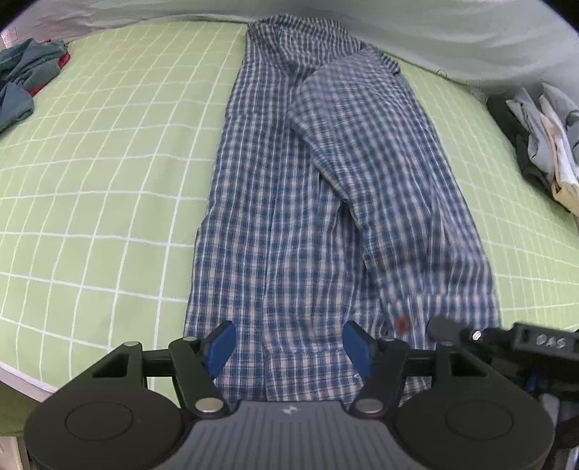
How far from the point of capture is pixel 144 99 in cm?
25.1

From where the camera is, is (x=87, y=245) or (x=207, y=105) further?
(x=207, y=105)

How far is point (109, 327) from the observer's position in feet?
0.557

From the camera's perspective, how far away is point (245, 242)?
8.43 inches

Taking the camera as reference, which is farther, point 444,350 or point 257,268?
point 257,268

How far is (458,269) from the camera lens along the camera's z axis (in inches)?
7.80

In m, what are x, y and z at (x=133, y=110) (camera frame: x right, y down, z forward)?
(-0.176, -0.172, 0.243)

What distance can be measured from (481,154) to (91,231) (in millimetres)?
552

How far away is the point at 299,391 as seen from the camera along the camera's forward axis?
7.35 inches

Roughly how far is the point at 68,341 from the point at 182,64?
358 mm

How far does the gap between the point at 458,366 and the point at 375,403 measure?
0.042m

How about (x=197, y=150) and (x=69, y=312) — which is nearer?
(x=69, y=312)

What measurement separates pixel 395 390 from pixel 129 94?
378 millimetres

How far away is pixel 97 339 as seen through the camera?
0.164m

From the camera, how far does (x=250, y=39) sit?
12.26 inches

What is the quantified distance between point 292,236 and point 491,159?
16.60 inches

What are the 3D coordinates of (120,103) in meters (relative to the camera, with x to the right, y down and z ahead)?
(-0.199, -0.188, 0.243)

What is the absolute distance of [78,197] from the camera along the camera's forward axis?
0.197 metres

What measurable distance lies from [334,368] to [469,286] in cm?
13.8

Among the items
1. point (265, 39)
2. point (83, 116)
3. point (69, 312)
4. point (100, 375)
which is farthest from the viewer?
point (265, 39)

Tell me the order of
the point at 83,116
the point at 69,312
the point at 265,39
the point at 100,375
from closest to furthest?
the point at 100,375
the point at 69,312
the point at 83,116
the point at 265,39

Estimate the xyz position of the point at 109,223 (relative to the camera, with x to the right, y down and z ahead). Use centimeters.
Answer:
(-15.2, -3.1, 19.7)

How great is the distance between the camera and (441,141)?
1.090ft
